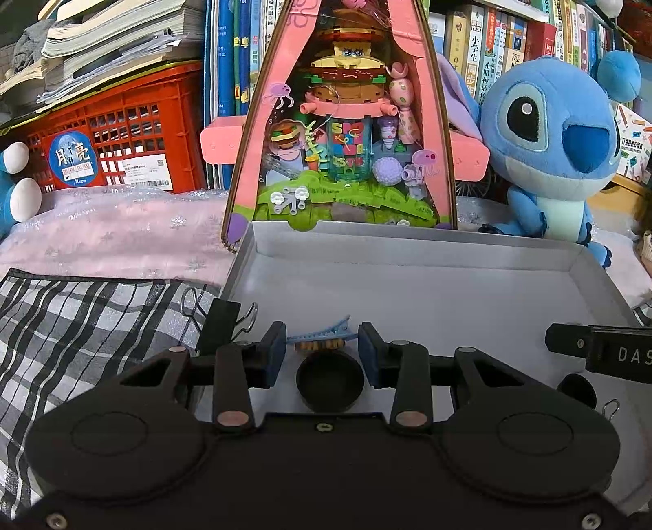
(1) Depth to the black binder clip at [220, 326], please.
Solution: 14 cm
(2) Which object lies further away from the lens, the pink brick-model display case at [342, 135] or the blue hair clip at [318, 336]?
Solution: the pink brick-model display case
(3) Any idea how far the blue hair clip at [318, 336] is from the black binder clip at [220, 326]?
Solution: 5 cm
(4) Range to the shallow grey tray at [448, 285]?
Solution: 20 cm
(5) Distance to the red crate at [114, 131] exceeds distance to the black round cap at [329, 381] by how much?
Solution: 11 cm
